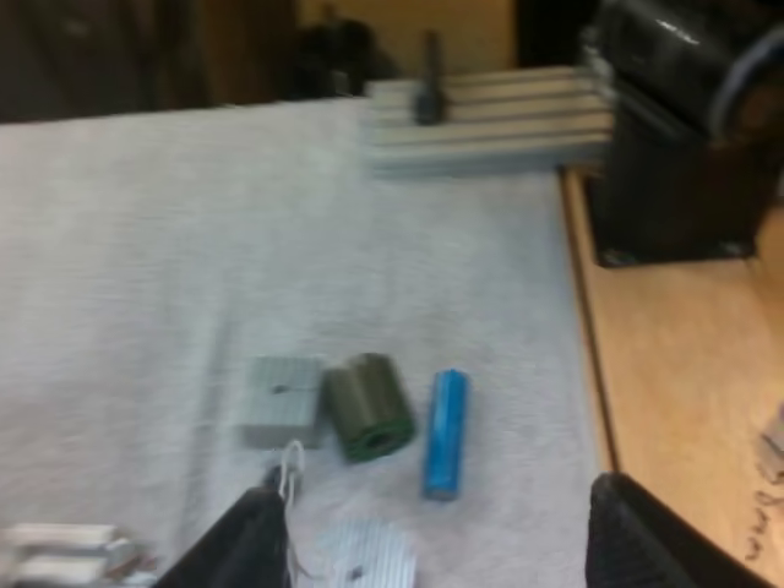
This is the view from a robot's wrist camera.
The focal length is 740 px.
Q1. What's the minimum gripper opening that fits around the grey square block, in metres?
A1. The physical width of the grey square block comes out to 0.04 m.

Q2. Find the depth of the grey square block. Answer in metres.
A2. The grey square block appears at a camera distance of 0.36 m.

